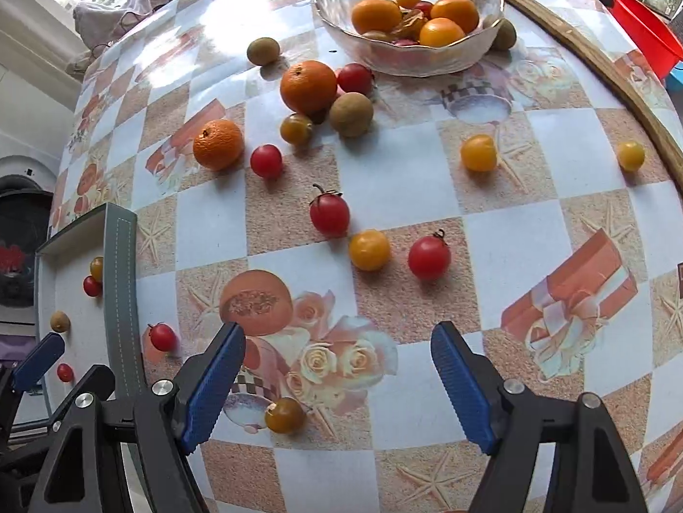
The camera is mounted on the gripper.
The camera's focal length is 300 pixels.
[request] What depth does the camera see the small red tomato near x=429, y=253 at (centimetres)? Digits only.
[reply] 14.0
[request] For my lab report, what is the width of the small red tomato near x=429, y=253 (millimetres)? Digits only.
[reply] 22
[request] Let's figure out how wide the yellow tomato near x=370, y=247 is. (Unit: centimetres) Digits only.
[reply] 2.1
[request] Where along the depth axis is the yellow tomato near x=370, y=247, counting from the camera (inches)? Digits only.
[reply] 5.9
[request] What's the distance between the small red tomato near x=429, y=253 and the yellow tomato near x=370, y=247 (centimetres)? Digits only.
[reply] 3.0
